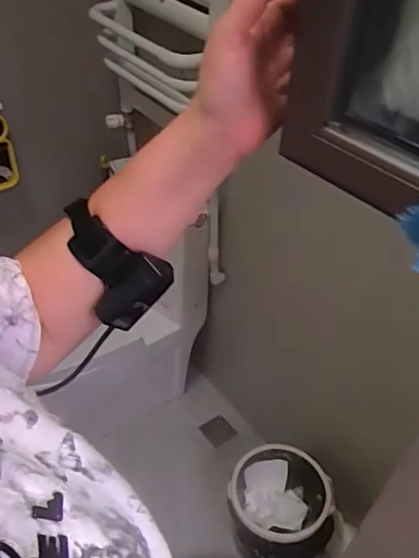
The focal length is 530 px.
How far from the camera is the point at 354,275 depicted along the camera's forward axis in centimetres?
141.6

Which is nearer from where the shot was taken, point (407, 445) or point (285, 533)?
point (285, 533)

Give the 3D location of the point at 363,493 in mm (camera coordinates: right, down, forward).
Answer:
(429, 599, 1449)

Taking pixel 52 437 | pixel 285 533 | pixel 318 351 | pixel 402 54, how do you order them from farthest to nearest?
pixel 318 351
pixel 285 533
pixel 402 54
pixel 52 437

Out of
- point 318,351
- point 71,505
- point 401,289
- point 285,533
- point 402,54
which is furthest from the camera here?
point 318,351

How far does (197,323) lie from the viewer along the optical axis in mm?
1544

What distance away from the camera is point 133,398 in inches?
64.29

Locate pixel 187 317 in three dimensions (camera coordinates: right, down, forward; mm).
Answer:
(-65, 113, 1540)

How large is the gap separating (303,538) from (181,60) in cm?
108.3

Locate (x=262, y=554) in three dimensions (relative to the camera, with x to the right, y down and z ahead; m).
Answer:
(0.128, 0.664, 1.244)

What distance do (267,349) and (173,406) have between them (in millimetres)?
392

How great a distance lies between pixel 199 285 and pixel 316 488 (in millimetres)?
621

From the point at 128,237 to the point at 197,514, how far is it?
1206 millimetres

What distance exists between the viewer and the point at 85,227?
0.444 metres

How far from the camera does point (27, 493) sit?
275mm

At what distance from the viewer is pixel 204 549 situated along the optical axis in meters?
1.416

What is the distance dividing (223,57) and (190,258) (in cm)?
107.8

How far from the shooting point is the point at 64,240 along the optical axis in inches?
17.78

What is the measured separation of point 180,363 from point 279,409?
13.41 inches

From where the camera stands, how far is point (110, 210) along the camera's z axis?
0.443m

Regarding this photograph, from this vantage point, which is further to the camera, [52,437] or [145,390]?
[145,390]

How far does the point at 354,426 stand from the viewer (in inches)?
59.36
